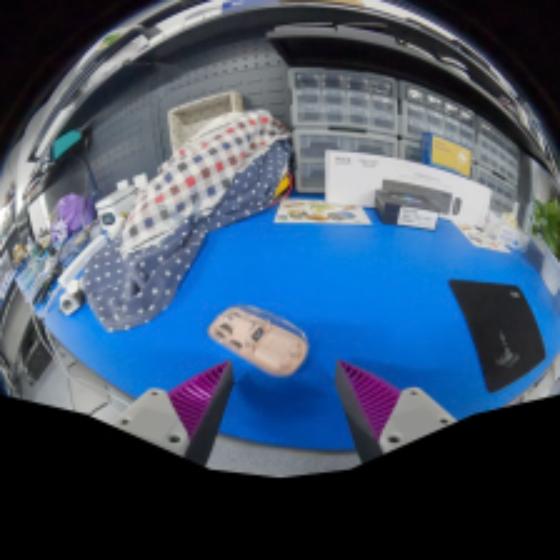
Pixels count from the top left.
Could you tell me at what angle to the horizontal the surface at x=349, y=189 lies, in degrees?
89°
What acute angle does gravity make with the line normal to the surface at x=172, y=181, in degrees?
56°
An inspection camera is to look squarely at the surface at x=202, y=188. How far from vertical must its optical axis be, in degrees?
86°
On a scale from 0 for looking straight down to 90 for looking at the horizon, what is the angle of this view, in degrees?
51°
